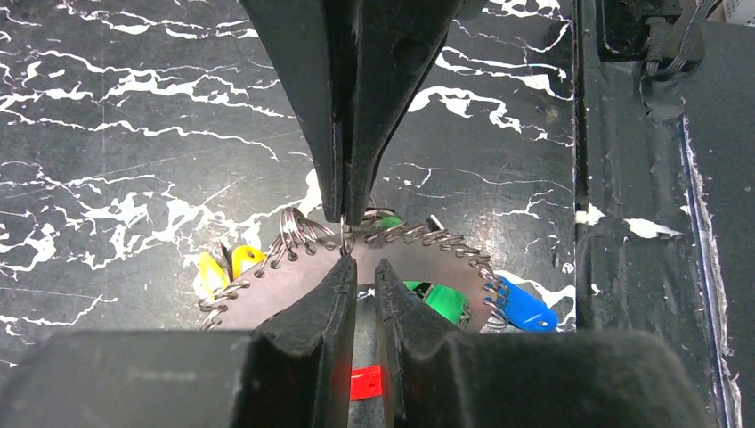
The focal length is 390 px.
Q: In a frame centered on the yellow tag @ (245, 254) with image x pointing right, is the x coordinate of the blue tag @ (531, 316) negative or positive?
A: positive
Q: Placing cropped thumbnails of the yellow tag @ (245, 254) and the blue tag @ (531, 316) side by side in their original left-to-right order, which would be at the left end, the blue tag @ (531, 316) or the yellow tag @ (245, 254)?
A: the yellow tag
